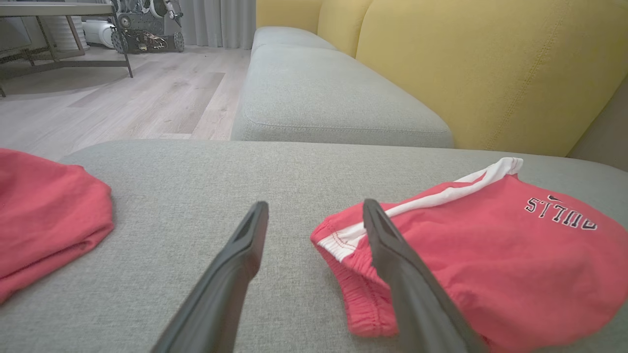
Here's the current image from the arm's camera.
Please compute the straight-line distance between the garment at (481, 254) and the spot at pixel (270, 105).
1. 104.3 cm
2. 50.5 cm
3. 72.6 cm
2
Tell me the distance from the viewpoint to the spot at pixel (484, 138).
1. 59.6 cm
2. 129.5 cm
1
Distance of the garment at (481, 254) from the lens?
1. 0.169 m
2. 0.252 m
1
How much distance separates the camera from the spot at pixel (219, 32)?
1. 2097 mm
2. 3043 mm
2
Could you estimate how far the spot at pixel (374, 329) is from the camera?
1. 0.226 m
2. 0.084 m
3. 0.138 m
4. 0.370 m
3
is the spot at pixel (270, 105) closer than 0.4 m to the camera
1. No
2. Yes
1
